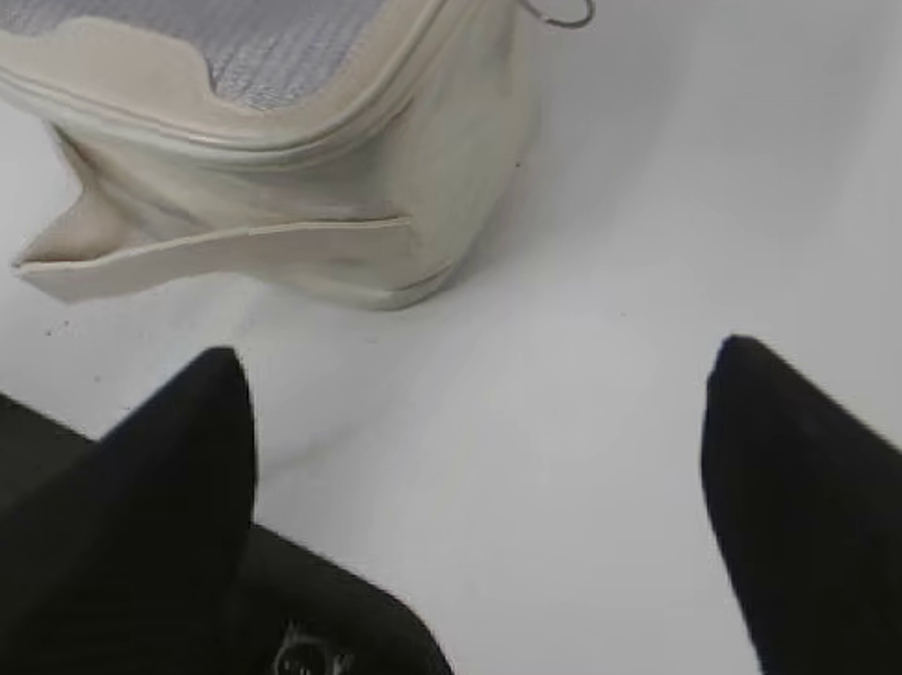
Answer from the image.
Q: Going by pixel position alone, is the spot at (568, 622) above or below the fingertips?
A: below
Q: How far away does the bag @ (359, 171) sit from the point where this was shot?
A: 26.3 centimetres
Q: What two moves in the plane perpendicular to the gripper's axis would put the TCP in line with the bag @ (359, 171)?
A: left: 3.3 centimetres / down: 2.1 centimetres
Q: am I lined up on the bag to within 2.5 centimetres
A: no
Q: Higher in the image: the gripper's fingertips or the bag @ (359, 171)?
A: the bag @ (359, 171)
